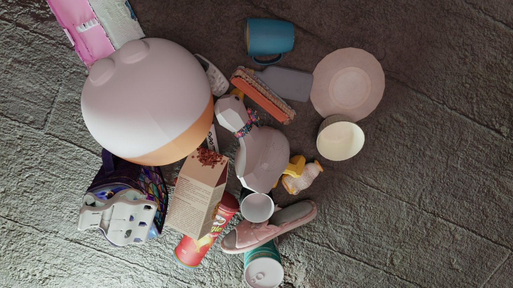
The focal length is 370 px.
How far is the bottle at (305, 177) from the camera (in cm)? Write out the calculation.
Edges: (284, 187), (322, 168)
True size across the line of sight ≈ 11.2 cm
Apparent size = sqrt((322 - 284)^2 + (187 - 168)^2) = 42 px
Depth = focal length * true size / apparent size = 370 * 11.2 / 42 = 98.7 cm
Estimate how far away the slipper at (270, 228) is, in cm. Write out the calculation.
Edges: (220, 247), (316, 204)
True size across the line of sight ≈ 27.6 cm
Apparent size = sqrt((316 - 220)^2 + (247 - 204)^2) = 105 px
Depth = focal length * true size / apparent size = 370 * 27.6 / 105 = 97.3 cm
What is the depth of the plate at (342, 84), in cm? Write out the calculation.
Edges: (312, 84), (385, 84)
True size across the line of sight ≈ 17.9 cm
Apparent size = 385 - 312 = 73 px
Depth = focal length * true size / apparent size = 370 * 17.9 / 73 = 90.7 cm
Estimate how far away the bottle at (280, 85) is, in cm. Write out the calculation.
Edges: (253, 74), (312, 86)
True size across the line of sight ≈ 14.2 cm
Apparent size = sqrt((312 - 253)^2 + (86 - 74)^2) = 60 px
Depth = focal length * true size / apparent size = 370 * 14.2 / 60 = 87.6 cm
